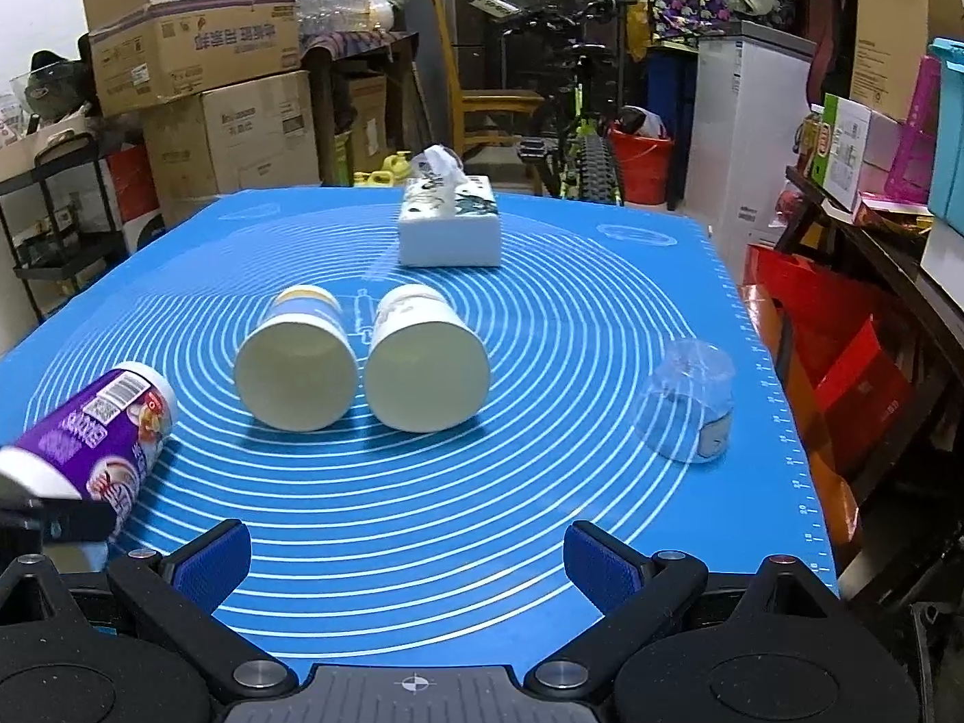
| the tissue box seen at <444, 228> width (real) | 9 centimetres |
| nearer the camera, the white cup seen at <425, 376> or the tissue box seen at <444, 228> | the white cup |
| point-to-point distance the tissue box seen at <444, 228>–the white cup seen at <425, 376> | 21 centimetres |
